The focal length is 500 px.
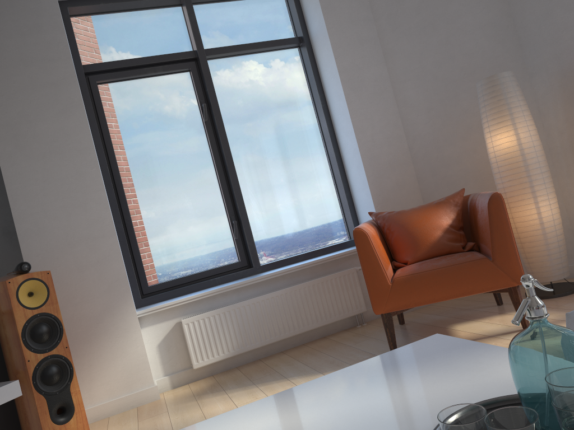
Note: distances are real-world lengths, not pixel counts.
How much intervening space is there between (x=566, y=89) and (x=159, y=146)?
119 inches

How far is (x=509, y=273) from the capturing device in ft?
9.09

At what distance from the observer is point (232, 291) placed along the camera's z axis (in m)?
3.73

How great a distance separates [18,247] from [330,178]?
2496mm

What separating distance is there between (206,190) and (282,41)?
4.85ft

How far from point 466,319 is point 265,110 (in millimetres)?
2333

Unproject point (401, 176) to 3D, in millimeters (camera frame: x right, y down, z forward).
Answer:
(944, -316, 4096)

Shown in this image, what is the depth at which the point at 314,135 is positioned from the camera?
441 cm

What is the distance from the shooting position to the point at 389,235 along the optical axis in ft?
11.0

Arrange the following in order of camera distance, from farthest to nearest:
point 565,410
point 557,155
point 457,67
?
point 457,67 > point 557,155 > point 565,410

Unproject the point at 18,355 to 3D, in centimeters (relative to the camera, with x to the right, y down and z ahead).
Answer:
(-142, 75, 264)

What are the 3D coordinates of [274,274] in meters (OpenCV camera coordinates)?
(-0.10, 0.45, 3.75)

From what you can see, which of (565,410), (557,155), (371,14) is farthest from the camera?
(371,14)

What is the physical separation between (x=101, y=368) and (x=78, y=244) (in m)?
0.83

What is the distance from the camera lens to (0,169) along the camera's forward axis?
321 centimetres

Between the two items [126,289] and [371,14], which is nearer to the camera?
[126,289]

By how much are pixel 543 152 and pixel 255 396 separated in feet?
8.09

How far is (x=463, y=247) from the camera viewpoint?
3.19 m

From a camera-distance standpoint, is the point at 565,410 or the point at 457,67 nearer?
the point at 565,410

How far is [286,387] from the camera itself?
9.51 feet

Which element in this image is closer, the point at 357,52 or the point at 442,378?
the point at 442,378

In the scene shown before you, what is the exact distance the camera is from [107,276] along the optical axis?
10.9ft

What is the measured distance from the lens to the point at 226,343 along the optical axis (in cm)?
357
